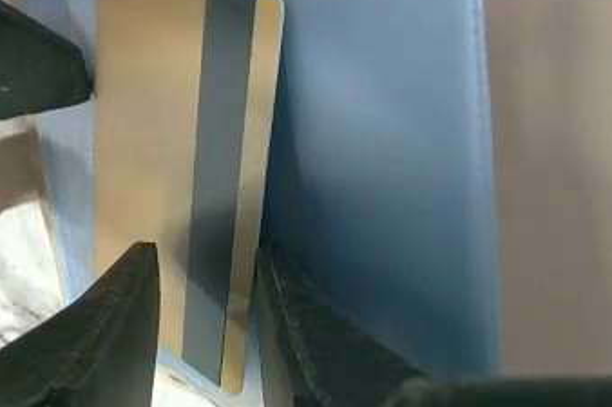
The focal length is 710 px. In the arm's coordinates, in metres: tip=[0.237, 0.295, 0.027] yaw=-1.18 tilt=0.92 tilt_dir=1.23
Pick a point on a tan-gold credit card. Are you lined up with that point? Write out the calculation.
Tan-gold credit card: pixel (187, 42)
Spot straight below the gripper: (218, 253)
Gap right in the image ≈ -0.008 m
Gap up in the image ≈ 0.044 m
Image right, in the arm's axes = (cos(yaw), sin(yaw)) = (cos(-1.18), sin(-1.18)) = (0.381, -0.925)
Image up, in the arm's axes = (-sin(yaw), cos(yaw)) = (0.925, 0.381)
Move = gap right · image right + gap up · image up = -0.008 · (0.381, -0.925) + 0.044 · (0.925, 0.381) = (0.038, 0.024) m
New position = tip + move = (0.237, 0.295) + (0.038, 0.024) = (0.275, 0.319) m
Distance to move = √(0.038² + 0.024²) = 0.045 m
Lined up (within 0.02 m)? 0.045 ≥ 0.02, so no
